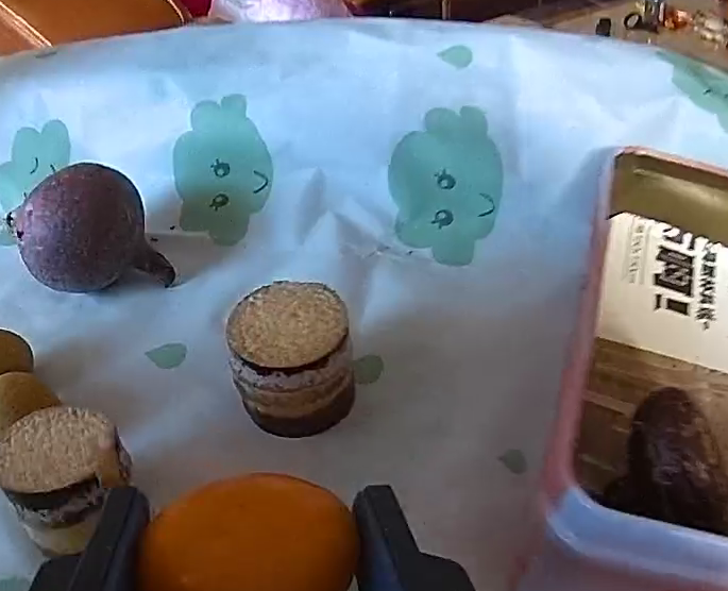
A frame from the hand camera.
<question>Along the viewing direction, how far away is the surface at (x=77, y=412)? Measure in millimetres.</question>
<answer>I'd say 151 mm.</answer>
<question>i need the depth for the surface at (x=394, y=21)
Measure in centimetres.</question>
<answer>About 27.1 cm from the camera.</answer>
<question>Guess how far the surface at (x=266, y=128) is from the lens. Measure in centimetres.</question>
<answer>The depth is 25.4 cm.</answer>
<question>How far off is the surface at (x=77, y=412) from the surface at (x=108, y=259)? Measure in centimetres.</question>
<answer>Roughly 7.8 cm in a straight line.</answer>
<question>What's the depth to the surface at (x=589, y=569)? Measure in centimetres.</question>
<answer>Somewhere near 11.1 cm.</answer>
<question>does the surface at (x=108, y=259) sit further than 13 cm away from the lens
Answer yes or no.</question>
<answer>yes</answer>
